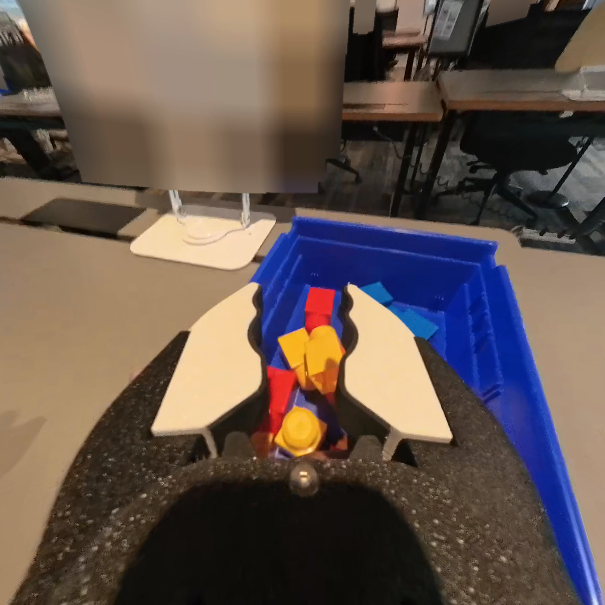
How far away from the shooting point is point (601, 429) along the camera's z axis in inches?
9.02

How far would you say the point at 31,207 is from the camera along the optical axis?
561 mm

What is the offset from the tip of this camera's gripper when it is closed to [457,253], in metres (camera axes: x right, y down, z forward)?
(0.162, -0.040, 0.122)

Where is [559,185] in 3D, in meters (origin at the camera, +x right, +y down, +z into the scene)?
(1.897, -0.863, 1.877)

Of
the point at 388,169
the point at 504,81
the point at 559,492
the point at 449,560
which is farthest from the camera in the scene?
the point at 388,169

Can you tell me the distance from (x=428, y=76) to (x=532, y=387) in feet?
13.089

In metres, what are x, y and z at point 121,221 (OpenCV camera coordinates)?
(-0.361, -0.162, 0.507)

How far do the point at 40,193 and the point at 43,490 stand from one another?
0.702m

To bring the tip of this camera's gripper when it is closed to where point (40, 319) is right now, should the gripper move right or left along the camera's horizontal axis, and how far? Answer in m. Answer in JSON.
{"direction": "left", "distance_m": 0.354}

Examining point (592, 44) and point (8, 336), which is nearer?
point (8, 336)

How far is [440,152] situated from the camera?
154.5 cm

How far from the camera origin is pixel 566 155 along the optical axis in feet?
4.611

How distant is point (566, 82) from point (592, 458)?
183.0 cm

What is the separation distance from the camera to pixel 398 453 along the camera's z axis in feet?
0.209

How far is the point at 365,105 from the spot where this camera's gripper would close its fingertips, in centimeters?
157.9

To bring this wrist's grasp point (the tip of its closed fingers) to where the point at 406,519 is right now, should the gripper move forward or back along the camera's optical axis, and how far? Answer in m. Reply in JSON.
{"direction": "back", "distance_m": 0.099}

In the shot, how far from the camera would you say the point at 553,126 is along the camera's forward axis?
44.87 inches

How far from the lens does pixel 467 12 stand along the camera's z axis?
1.412m

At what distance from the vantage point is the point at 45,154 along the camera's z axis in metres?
2.507

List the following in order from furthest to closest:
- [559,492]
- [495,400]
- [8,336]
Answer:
[8,336], [495,400], [559,492]

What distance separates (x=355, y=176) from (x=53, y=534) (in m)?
2.545

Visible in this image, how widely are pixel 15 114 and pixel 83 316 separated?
8.478ft

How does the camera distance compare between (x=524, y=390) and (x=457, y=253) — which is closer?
(x=524, y=390)

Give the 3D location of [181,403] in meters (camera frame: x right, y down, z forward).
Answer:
(-0.032, 0.026, 0.066)

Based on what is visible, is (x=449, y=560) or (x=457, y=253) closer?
(x=449, y=560)

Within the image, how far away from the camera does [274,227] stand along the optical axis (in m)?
0.467

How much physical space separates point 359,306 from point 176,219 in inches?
19.59
